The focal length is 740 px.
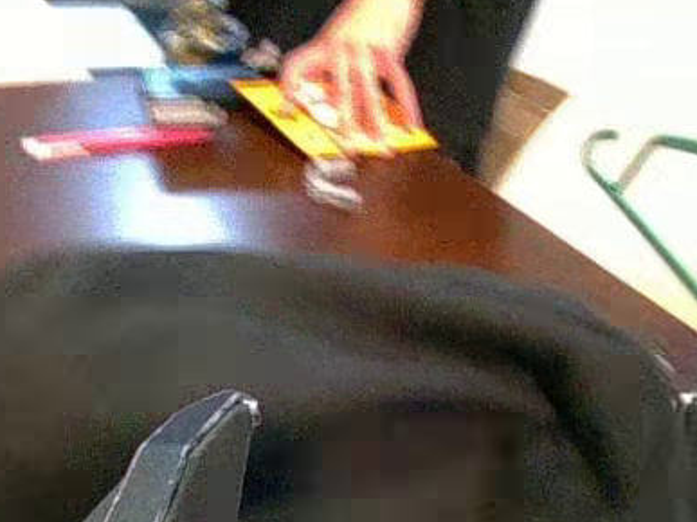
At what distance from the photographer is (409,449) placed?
6.36 inches

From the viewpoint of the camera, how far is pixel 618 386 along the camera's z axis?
0.529 ft

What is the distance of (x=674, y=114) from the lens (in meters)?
0.612

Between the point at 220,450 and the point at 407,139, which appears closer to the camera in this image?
the point at 220,450

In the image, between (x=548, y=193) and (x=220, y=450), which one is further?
(x=548, y=193)

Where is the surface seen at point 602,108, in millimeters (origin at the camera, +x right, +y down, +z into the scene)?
(232, -138, 669)

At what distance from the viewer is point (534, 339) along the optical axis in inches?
6.66

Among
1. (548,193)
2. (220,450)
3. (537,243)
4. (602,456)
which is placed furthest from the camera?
(548,193)

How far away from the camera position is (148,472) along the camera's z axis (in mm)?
85

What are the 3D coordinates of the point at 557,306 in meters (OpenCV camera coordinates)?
(0.052, 0.012, 0.181)

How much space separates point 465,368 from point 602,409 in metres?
0.033

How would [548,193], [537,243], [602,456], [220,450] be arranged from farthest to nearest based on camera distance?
[548,193], [537,243], [602,456], [220,450]

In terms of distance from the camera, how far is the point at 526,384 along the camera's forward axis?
0.170 metres

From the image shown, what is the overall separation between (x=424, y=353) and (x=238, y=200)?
1.241ft

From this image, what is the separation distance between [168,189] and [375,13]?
0.783 ft

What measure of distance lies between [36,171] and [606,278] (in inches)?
15.78

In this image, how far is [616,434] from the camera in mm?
157

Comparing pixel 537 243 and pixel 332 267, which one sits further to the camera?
pixel 537 243

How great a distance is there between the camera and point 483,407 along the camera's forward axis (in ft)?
0.540

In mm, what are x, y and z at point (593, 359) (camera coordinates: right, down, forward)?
(56, 23, 164)

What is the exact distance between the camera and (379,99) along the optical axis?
63.0 centimetres

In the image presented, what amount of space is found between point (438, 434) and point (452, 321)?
28 mm
